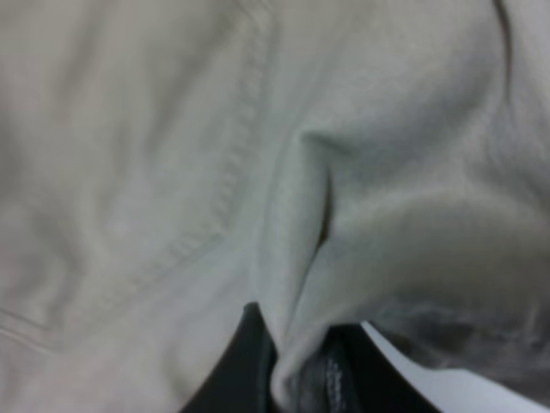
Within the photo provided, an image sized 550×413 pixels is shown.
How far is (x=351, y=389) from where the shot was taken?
0.08m

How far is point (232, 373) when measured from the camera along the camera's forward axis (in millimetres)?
87

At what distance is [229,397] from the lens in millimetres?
80

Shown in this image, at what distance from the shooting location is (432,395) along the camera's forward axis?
223mm

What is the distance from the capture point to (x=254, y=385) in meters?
0.08

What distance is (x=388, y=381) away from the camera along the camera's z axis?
0.08m

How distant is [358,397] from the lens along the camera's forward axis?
80 mm

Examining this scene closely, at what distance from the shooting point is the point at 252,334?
9.9 centimetres
